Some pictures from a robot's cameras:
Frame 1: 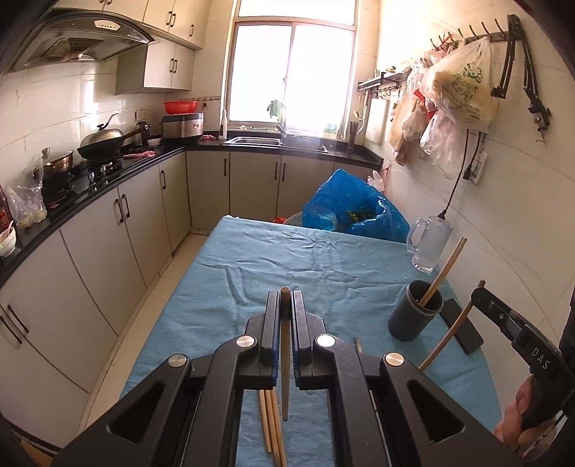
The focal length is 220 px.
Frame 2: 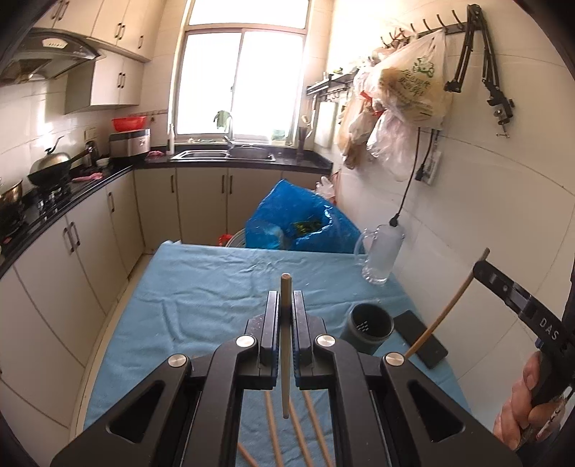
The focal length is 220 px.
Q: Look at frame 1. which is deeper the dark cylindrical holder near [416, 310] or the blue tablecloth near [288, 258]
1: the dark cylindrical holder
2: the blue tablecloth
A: 2
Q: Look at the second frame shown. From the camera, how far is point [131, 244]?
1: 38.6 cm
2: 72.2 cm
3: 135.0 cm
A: 3
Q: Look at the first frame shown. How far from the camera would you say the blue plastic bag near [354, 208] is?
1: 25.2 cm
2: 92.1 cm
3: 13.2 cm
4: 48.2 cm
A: 2
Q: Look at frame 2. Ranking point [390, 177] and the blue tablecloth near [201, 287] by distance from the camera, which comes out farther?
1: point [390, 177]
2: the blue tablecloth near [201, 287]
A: 1
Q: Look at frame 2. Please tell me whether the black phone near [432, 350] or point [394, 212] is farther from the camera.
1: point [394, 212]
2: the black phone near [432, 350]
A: 1
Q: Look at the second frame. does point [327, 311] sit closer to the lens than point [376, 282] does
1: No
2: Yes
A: 2
